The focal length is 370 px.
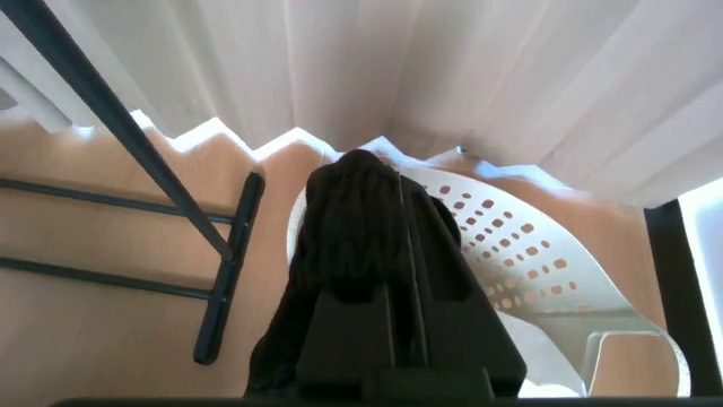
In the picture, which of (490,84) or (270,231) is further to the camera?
(270,231)

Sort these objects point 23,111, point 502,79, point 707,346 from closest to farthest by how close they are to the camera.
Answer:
point 502,79
point 707,346
point 23,111

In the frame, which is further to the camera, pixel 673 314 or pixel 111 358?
pixel 673 314

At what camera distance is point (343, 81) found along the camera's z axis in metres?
0.683

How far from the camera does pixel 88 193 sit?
31.72 inches

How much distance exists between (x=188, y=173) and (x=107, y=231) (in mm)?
207

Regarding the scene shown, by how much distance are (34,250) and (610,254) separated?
1.302 metres

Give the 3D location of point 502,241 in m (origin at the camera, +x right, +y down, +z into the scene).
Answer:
(0.244, 0.064, 0.632)

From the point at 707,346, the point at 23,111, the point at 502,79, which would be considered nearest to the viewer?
the point at 502,79

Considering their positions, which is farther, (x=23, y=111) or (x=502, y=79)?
(x=23, y=111)

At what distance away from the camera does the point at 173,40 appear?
68.0cm

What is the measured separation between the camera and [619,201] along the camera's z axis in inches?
36.74

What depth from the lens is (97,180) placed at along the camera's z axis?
84.0 centimetres

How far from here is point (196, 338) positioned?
28.35 inches

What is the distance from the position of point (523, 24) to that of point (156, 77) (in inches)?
26.36

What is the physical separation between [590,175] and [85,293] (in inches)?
44.62

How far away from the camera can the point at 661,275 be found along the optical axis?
0.871m

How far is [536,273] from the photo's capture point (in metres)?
0.604

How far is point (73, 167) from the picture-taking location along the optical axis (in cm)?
84.7

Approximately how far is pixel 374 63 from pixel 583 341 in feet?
1.763

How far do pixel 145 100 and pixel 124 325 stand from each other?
17.97 inches

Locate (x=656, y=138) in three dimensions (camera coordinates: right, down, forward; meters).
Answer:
(0.576, -0.127, 0.706)

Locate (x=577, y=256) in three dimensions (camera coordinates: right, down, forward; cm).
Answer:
(31.2, 7.5, 52.4)
